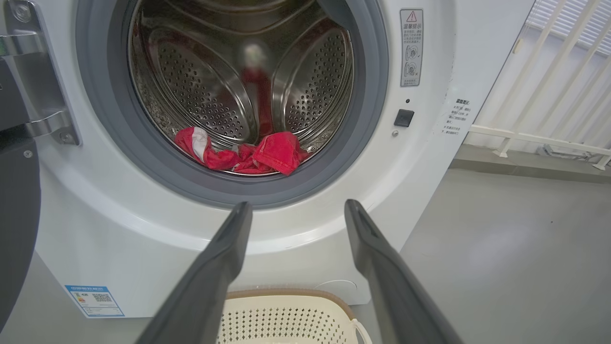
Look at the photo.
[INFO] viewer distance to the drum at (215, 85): 57.9 centimeters
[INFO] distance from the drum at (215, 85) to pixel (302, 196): 40.9 centimeters
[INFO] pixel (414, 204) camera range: 38.3 centimeters
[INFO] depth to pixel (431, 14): 24.7 centimeters
